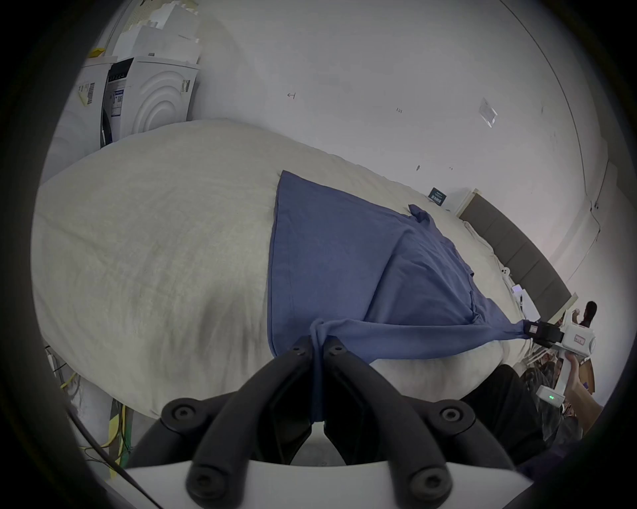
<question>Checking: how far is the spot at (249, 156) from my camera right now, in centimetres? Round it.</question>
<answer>approx. 45 centimetres</answer>
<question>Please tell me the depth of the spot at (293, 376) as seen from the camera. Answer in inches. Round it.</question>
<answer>approx. 3 inches</answer>
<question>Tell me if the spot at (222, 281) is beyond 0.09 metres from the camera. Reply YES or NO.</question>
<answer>YES</answer>
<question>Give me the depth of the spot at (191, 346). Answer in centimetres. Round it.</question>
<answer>approx. 12 centimetres</answer>
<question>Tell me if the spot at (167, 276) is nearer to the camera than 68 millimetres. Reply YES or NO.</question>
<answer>NO</answer>
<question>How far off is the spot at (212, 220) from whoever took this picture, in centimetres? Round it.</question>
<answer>approx. 23 centimetres</answer>
